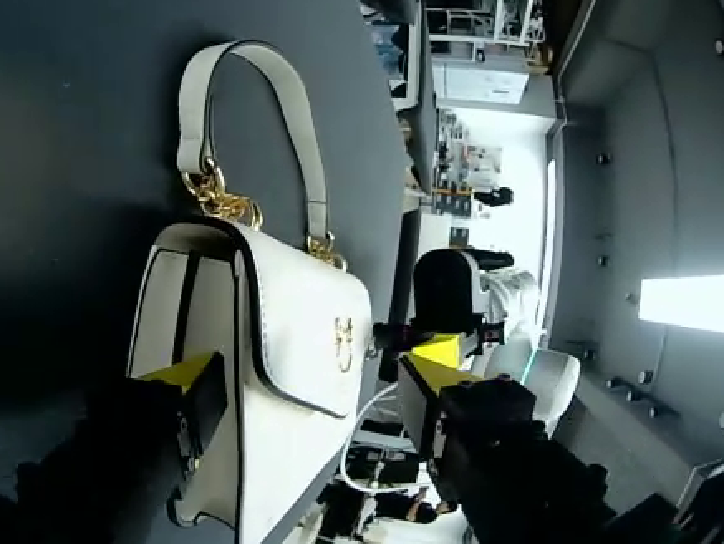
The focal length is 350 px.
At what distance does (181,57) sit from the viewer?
11.2 centimetres

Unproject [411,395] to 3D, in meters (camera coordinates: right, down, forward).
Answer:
(0.016, 0.039, 0.106)

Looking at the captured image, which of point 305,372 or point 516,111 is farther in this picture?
point 516,111

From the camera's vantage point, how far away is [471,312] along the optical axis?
0.349 metres

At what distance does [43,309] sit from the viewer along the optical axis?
7.4cm

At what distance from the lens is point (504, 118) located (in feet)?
15.334

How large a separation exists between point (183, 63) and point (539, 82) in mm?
6062

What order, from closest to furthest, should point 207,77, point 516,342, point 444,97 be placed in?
point 207,77 < point 516,342 < point 444,97

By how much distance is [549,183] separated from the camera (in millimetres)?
5195

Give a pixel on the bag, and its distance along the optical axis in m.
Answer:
(262,322), 0.111 m

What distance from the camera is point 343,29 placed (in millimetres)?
304

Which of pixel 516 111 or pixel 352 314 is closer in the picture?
pixel 352 314

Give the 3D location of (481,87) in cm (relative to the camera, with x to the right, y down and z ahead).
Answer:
(168.9, -239.4, 405.0)

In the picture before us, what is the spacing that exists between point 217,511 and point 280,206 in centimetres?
18.6

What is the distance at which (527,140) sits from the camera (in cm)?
514.4

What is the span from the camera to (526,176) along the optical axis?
5.239m

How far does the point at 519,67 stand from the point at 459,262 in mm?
4574

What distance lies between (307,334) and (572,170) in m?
5.968
